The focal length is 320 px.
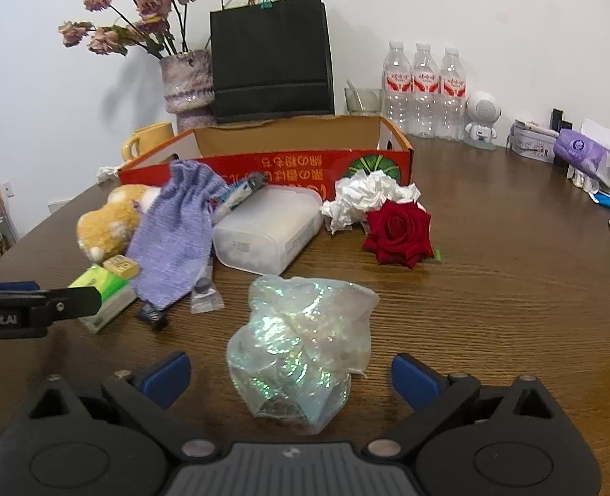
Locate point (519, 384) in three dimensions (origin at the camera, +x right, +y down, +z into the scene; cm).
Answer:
(6.4, 3.8, 7.2)

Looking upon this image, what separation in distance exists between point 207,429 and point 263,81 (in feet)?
2.133

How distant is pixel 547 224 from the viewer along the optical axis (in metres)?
0.310

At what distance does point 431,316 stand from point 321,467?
175 mm

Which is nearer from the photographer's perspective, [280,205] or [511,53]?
[280,205]

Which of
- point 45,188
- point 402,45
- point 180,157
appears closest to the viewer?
point 180,157

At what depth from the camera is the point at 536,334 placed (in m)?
0.175

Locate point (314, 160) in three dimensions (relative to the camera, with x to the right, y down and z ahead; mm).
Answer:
(9, -85, 300)

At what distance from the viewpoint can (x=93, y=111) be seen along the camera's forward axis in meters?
0.815

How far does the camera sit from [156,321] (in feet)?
0.649

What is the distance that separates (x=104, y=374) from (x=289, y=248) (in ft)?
0.538

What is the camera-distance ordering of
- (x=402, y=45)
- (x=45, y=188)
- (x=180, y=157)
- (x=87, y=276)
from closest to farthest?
(x=87, y=276) < (x=180, y=157) < (x=402, y=45) < (x=45, y=188)

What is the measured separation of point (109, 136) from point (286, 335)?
1051mm

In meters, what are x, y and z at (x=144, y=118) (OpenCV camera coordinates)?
(-0.476, -0.405, 0.811)

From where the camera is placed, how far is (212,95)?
0.673 m

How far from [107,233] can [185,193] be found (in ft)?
0.294

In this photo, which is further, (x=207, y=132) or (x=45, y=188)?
(x=45, y=188)

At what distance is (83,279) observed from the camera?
0.741ft

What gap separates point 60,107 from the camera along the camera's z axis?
2.675ft

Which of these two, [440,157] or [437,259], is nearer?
[437,259]

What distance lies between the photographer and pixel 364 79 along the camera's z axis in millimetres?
667

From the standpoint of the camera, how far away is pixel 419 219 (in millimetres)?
239

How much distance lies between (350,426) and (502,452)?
4.27 inches
